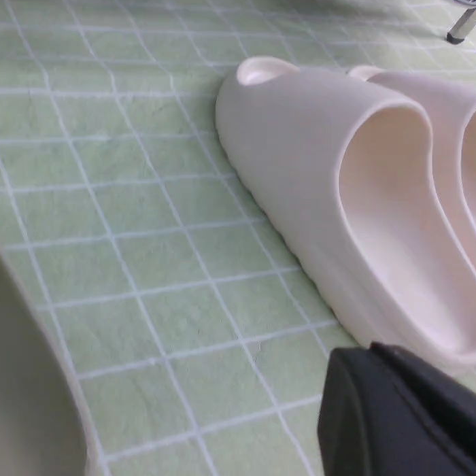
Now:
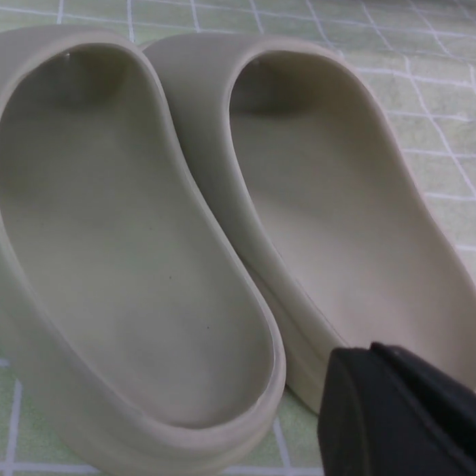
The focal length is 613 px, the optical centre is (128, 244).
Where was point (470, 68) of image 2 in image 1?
[112, 71]
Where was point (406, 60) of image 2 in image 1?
[47, 68]
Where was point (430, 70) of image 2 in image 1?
[72, 78]
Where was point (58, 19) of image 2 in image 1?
out of view
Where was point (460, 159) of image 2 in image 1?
[96, 189]
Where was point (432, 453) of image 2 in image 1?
on the gripper
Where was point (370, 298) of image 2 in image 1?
out of view
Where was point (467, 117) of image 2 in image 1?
[106, 133]
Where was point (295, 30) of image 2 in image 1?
out of view
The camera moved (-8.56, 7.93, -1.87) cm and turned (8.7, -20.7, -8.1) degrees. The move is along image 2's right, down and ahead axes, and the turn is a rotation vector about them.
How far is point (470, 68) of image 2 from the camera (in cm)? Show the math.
In image 1: (112, 71)
Lens distortion: small
Without the rotation = (112, 71) rotated by (-8.7, 20.7, 8.1) degrees = (358, 177)
Disparity in x = 358 - 470 = -112 px
Pixels from centre = 358 - 128 = 230 px
Depth = (focal length * move right - pixels from centre * move ahead) / disparity = (613 * (-8.56) - 230 * (-1.87)) / (-112) = (-5247.28 - (-430.1)) / (-112) = -4817.18 / (-112) = 43.0 cm
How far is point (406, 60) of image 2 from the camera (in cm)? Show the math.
In image 1: (47, 68)
Lens distortion: small
Without the rotation = (47, 68) rotated by (-8.7, 20.7, 8.1) degrees = (289, 169)
Disparity in x = 289 - 406 = -117 px
Pixels from centre = 289 - 128 = 161 px
Depth = (focal length * move right - pixels from centre * move ahead) / disparity = (613 * (-8.56) - 161 * (-1.87)) / (-117) = (-5247.28 - (-301.07)) / (-117) = -4946.21 / (-117) = 42.3 cm
